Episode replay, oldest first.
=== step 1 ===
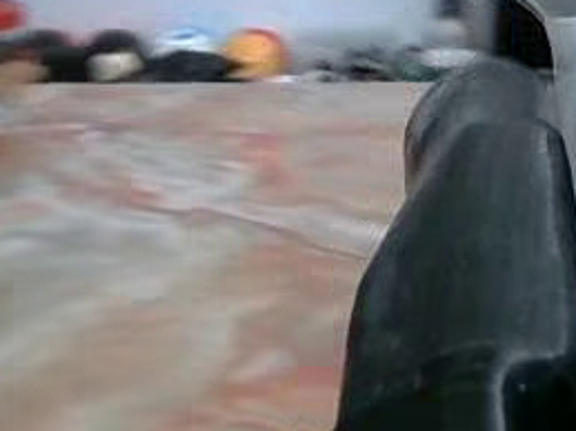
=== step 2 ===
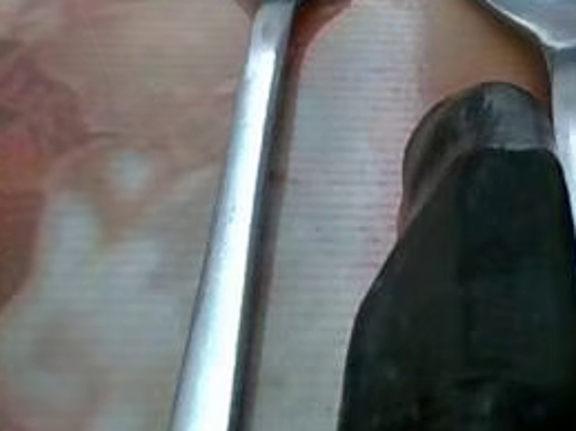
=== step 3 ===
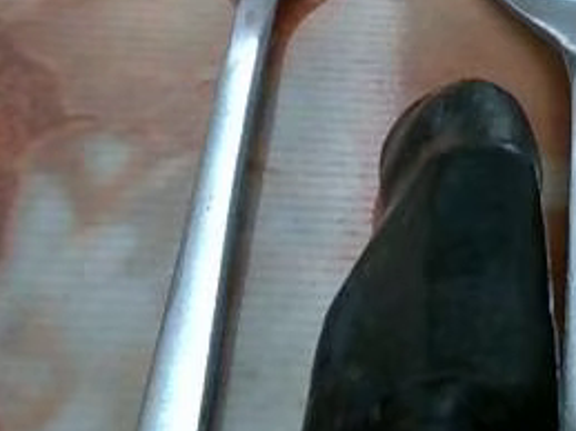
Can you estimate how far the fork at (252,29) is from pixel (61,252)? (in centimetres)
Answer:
3.3 centimeters
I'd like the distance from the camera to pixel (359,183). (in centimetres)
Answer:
10.5 centimeters
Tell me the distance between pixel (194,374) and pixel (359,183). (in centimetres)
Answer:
2.9 centimeters
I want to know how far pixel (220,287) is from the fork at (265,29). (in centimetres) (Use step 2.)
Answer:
3.3 centimeters
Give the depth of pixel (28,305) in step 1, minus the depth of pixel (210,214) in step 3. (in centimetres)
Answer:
38.4 centimeters
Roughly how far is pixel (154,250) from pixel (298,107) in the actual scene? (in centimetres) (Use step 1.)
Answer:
36.5 centimeters
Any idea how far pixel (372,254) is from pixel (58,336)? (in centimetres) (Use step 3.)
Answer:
3.8 centimeters
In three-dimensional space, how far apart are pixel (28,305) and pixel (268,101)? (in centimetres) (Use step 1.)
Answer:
45.0 centimeters
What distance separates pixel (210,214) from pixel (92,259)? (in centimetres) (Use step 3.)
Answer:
1.4 centimeters
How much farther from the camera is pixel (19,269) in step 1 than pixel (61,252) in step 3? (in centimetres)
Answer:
41.8 centimeters
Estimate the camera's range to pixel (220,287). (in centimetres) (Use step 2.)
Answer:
9.8 centimeters
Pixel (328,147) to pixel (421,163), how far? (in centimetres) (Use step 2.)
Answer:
1.5 centimeters
